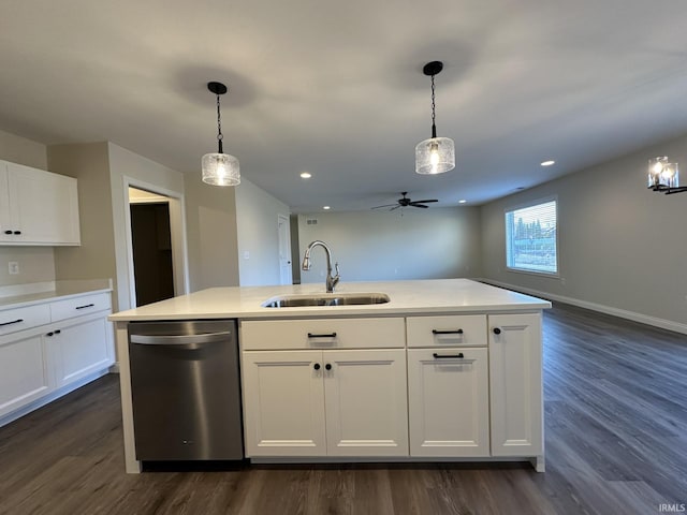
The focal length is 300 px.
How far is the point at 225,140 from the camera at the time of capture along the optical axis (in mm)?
3043

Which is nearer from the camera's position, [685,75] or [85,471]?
[85,471]

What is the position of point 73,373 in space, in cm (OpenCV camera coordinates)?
(-239, 103, 263)

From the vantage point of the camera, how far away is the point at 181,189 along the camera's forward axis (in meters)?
4.16

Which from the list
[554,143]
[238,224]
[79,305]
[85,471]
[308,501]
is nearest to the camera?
[308,501]

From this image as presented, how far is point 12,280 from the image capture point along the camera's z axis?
107 inches

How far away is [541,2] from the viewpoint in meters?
1.48

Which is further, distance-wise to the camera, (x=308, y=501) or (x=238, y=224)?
(x=238, y=224)

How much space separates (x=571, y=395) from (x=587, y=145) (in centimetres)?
310

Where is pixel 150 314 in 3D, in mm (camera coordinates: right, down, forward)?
(-1012, 302, 1562)

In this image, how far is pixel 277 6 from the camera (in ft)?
4.79

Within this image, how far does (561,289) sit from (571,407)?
4.41 m

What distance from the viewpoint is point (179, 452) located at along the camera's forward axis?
1.62 m

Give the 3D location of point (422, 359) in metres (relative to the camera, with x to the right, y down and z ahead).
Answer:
(0.41, 0.53, 1.55)

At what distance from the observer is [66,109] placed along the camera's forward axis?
7.68 ft

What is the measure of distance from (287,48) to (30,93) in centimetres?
191

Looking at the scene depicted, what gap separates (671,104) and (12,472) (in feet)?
18.1

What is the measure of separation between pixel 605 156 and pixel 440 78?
12.2ft

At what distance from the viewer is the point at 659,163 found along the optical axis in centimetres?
263

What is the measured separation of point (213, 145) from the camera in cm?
319

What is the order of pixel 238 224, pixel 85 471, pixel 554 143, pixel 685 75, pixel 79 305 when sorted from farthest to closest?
1. pixel 238 224
2. pixel 554 143
3. pixel 79 305
4. pixel 685 75
5. pixel 85 471

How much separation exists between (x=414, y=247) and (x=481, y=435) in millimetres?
7996

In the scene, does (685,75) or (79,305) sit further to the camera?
(79,305)
